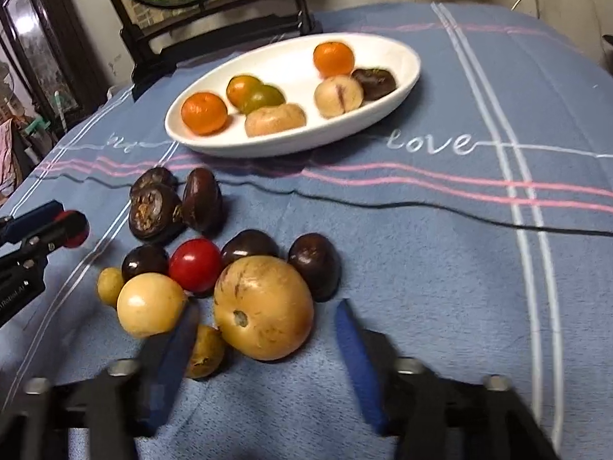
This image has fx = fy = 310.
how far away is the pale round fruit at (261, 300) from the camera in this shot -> 4.7 inches
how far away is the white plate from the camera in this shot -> 14.0 inches
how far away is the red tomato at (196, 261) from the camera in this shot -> 6.4 inches
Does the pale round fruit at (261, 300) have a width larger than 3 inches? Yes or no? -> No
